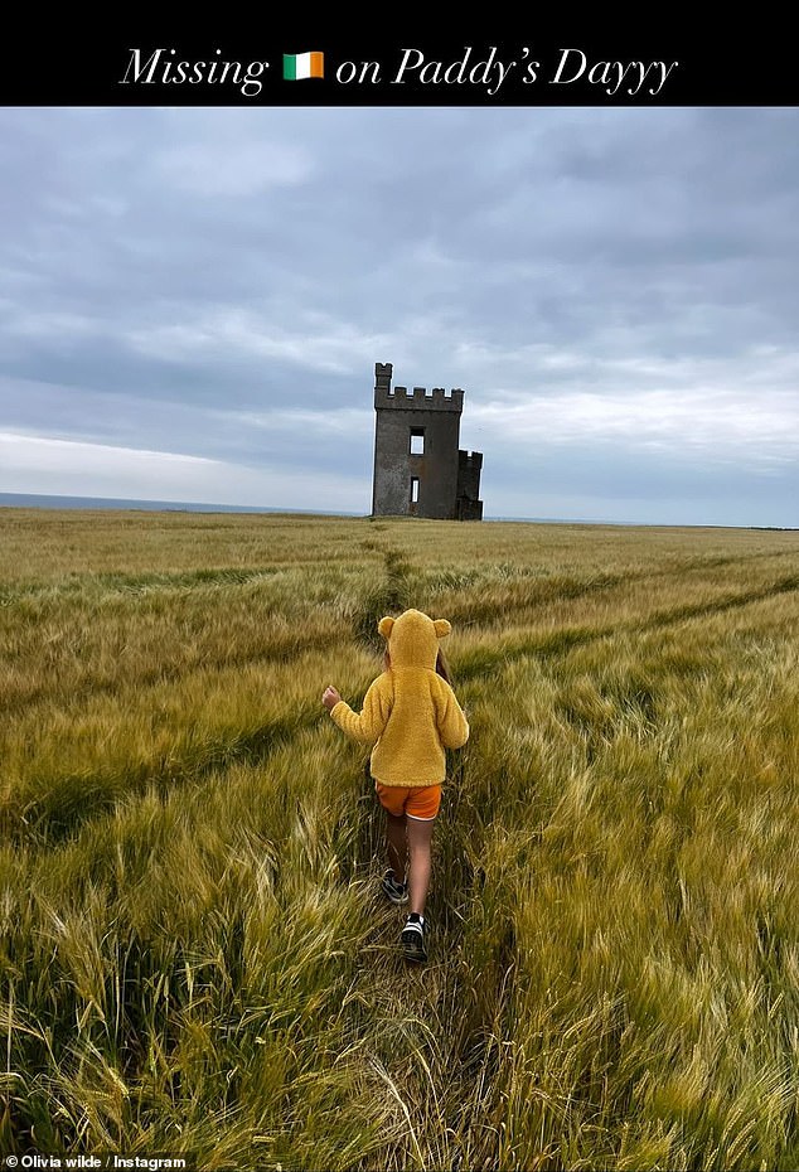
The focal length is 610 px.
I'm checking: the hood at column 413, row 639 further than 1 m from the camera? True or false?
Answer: true
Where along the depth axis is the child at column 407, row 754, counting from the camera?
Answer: about 1.8 m
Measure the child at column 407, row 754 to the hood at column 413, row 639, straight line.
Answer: about 0.3 m
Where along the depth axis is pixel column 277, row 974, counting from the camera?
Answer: about 1.3 m
